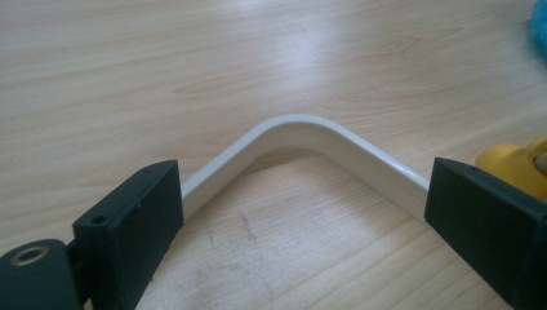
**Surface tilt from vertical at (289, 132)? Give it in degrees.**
10°

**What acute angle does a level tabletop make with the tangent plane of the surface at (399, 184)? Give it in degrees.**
78°

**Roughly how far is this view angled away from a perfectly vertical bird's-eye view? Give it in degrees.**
35°

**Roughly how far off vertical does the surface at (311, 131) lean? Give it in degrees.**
12°

